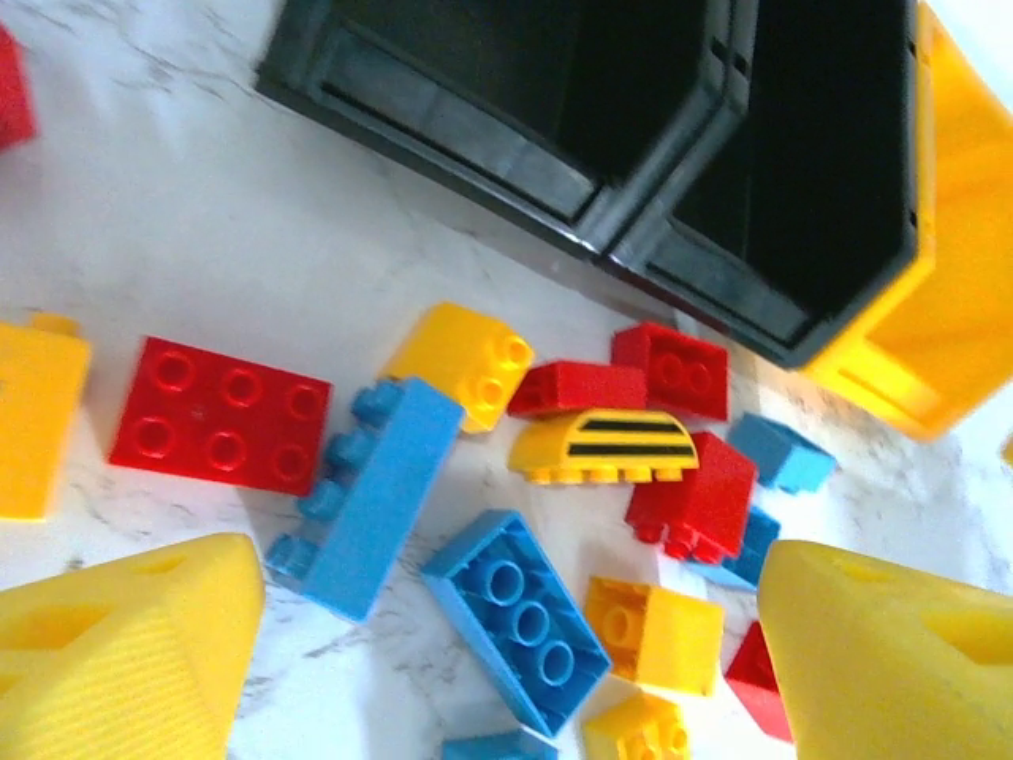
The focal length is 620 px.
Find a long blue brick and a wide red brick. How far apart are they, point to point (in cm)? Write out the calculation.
Long blue brick: pixel (368, 494), depth ~ 16.0 cm
Wide red brick: pixel (222, 428), depth ~ 15.3 cm
Difference in the image plane ~ 3.9 cm
Depth difference = 16.0 - 15.3 = 0.7 cm
Distance = sqrt(difference in the image plane**2 + depth difference**2) = sqrt(3.9**2 + 0.7**2) = 4.0 cm
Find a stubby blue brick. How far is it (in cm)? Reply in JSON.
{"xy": [515, 618], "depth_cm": 18.8}
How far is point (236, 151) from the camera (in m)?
0.186
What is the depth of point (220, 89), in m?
0.186
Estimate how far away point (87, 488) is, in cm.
15.3
